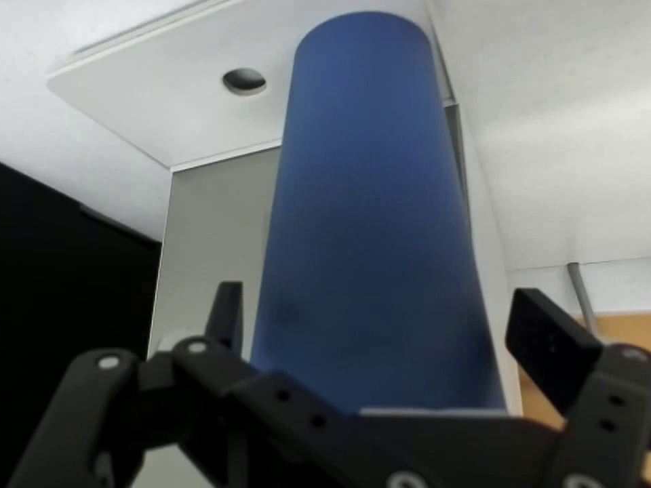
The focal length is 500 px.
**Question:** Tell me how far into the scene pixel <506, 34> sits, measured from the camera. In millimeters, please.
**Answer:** 235 mm.

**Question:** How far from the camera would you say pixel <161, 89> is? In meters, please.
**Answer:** 0.238 m.

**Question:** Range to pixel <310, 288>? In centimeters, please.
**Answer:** 14.6 cm.

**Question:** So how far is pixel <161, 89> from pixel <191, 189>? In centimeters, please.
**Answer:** 7.8 cm.

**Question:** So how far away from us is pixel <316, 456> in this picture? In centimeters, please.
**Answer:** 7.7 cm.

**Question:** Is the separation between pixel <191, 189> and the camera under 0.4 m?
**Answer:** Yes.

